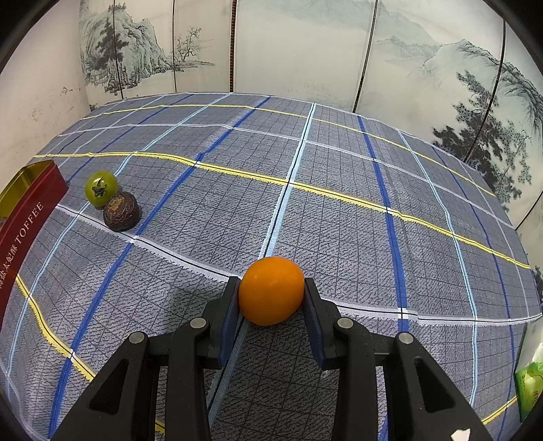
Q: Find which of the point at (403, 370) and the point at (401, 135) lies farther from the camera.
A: the point at (401, 135)
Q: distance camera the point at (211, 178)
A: ~20cm
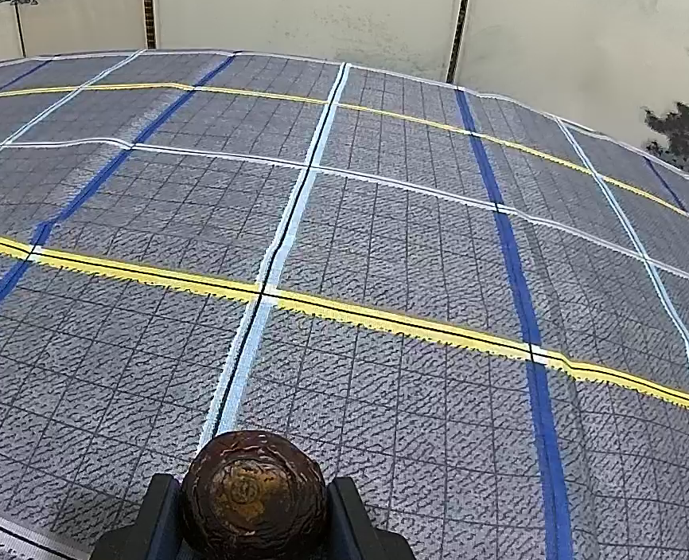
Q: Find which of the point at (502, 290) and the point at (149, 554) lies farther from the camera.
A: the point at (502, 290)
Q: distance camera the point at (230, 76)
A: ~37cm
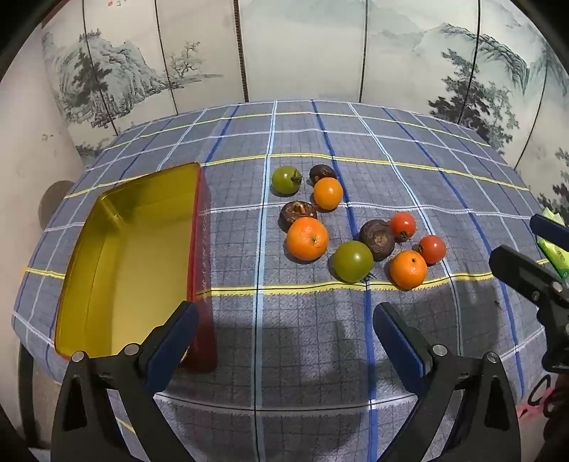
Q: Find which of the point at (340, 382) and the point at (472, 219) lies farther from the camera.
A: the point at (472, 219)
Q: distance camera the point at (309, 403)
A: ~13cm
